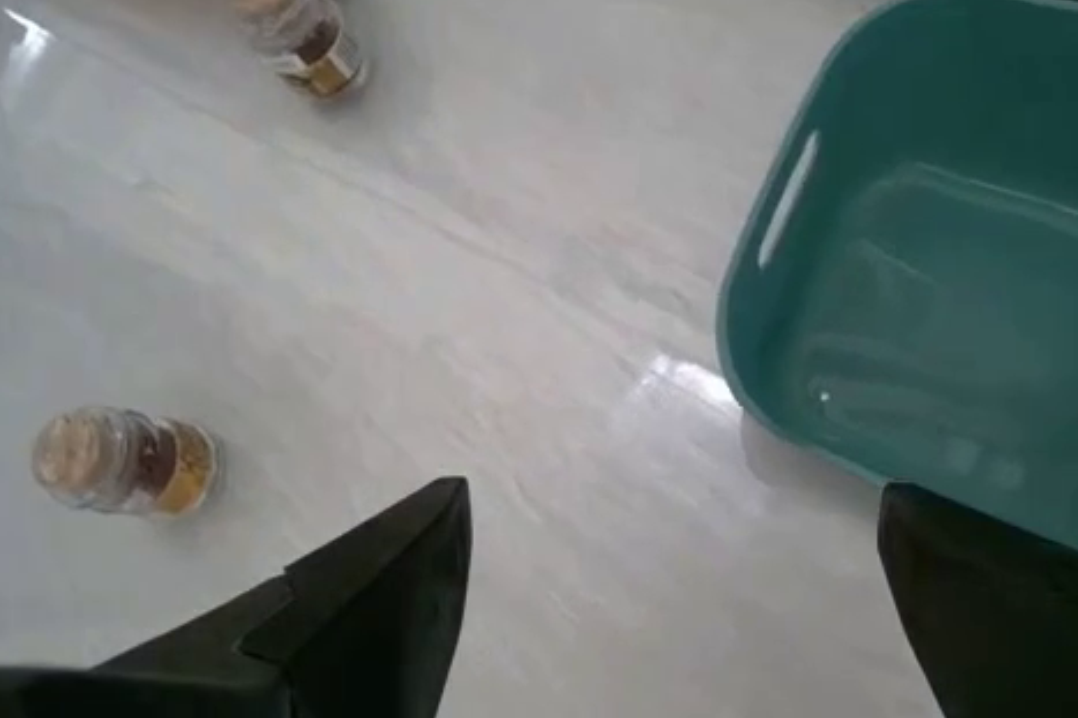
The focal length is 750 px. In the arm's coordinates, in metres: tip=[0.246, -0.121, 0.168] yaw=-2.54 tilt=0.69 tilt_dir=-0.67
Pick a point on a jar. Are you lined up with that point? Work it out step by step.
Jar: pixel (121, 460)
Spot straight below the gripper: (753, 566)
Error right in the picture ≈ -0.223 m
Error up in the picture ≈ 0.037 m
Picture right, in the arm's axes = (cos(yaw), sin(yaw)) = (cos(-2.54), sin(-2.54)) = (-0.824, -0.566)
Picture up, in the arm's axes = (-sin(yaw), cos(yaw)) = (0.566, -0.824)
Move = error right × picture right + error up × picture up = -0.223 × (-0.824, -0.566) + 0.037 × (0.566, -0.824) = (0.205, 0.096) m
New position = tip + move = (0.246, -0.121) + (0.205, 0.096) = (0.451, -0.025) m
Length of the move = √(0.205² + 0.096²) = 0.226 m
Lined up (within 0.02 m)? 0.226 ≥ 0.02, so no
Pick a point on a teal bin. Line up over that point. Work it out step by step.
Teal bin: pixel (1058, 158)
Spot straight below the gripper: (753, 566)
Error right in the picture ≈ 0.115 m
Error up in the picture ≈ 0.137 m
Picture right, in the arm's axes = (cos(yaw), sin(yaw)) = (cos(-2.54), sin(-2.54)) = (-0.824, -0.566)
Picture up, in the arm's axes = (-sin(yaw), cos(yaw)) = (0.566, -0.824)
Move = error right × picture right + error up × picture up = 0.115 × (-0.824, -0.566) + 0.137 × (0.566, -0.824) = (-0.017, -0.178) m
New position = tip + move = (0.246, -0.121) + (-0.017, -0.178) = (0.229, -0.299) m
Length of the move = √((-0.017)² + (-0.178)²) = 0.179 m
Lined up already (within 0.02 m)? 0.179 ≥ 0.02, so no
